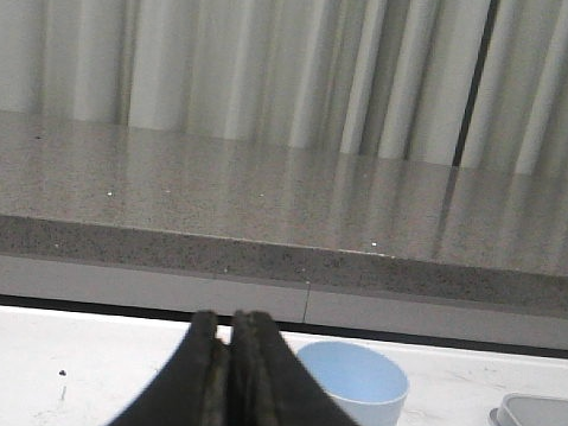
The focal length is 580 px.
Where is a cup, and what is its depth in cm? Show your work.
Position in the image: (368, 386)
Opposite edges: (319, 342), (398, 413)
Span in the image = √((398 − 319)² + (413 − 342)²) = 106 px
Physical span ≈ 7.5 cm
Distance from the camera = focal length × physical span / span in the image = 580 × 7.5 / 106 = 41.0 cm
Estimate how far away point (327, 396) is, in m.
0.088
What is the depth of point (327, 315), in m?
0.616
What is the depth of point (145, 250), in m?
0.579
